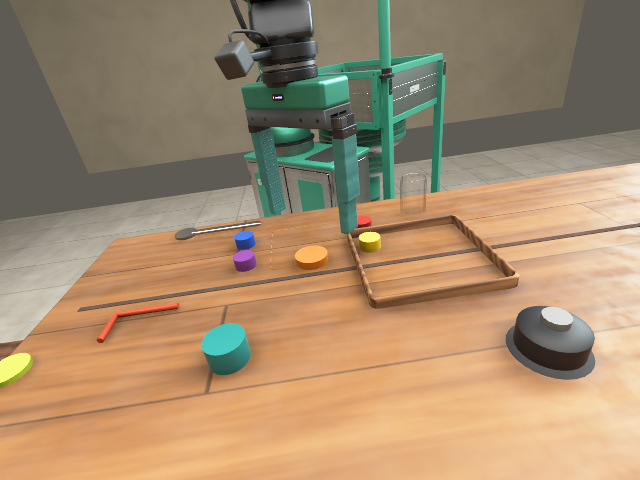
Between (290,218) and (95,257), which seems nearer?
(290,218)

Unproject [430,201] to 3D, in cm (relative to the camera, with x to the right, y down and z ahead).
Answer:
(20.6, -7.2, 64.3)

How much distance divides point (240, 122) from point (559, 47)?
4123mm

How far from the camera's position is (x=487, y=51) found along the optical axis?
4.265m

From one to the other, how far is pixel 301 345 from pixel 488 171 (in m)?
3.022

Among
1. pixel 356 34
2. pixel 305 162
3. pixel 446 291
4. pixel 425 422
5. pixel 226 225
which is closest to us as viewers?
pixel 425 422

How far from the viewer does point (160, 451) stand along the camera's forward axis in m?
0.283

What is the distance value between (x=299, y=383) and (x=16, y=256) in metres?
3.141

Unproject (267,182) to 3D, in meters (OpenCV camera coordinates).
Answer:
(-0.074, -0.081, 0.484)

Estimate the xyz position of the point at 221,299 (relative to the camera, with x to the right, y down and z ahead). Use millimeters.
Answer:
(-130, 78, 454)

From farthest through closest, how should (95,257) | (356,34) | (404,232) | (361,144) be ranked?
1. (356,34)
2. (95,257)
3. (361,144)
4. (404,232)

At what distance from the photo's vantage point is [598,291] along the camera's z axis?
1.262 feet

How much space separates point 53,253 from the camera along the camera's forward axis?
2514 millimetres

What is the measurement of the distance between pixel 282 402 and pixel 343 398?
55mm

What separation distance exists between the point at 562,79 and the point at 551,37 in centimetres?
56.8

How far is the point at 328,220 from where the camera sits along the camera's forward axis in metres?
0.623

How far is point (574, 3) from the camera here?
4.105 meters

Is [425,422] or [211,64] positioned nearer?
[425,422]

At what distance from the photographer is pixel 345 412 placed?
0.963 ft

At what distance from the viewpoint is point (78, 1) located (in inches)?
144.15

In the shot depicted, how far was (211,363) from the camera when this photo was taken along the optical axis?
33.9cm

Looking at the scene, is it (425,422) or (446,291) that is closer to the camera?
(425,422)

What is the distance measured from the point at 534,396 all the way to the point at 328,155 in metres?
0.902
